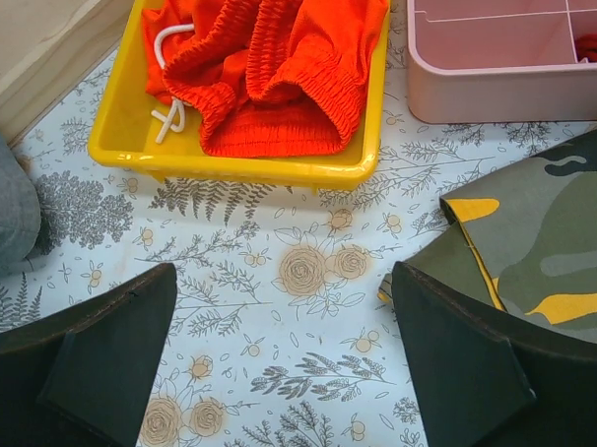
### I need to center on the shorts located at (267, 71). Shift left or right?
Hmm, left.

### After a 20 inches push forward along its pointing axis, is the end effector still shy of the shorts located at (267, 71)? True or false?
false

